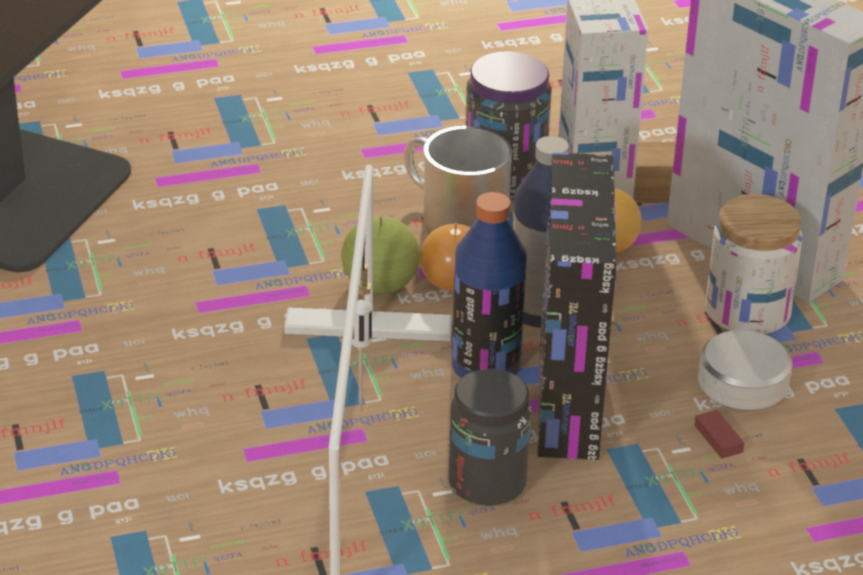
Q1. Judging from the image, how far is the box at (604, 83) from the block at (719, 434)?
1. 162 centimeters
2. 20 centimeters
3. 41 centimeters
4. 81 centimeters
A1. 3. 41 centimeters

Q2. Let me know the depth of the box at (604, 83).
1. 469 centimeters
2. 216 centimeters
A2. 2. 216 centimeters

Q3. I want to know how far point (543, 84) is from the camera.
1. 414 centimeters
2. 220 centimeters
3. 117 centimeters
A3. 2. 220 centimeters

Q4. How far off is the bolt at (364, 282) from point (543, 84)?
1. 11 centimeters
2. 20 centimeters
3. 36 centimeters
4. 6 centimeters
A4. 3. 36 centimeters

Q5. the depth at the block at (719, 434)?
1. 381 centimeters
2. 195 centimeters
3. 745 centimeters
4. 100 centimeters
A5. 2. 195 centimeters

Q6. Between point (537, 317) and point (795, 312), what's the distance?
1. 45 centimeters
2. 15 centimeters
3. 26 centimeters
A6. 3. 26 centimeters

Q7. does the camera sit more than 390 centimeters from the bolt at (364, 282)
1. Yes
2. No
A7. 2. No

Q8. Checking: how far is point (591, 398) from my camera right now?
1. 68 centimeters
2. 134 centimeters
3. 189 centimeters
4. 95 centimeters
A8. 3. 189 centimeters

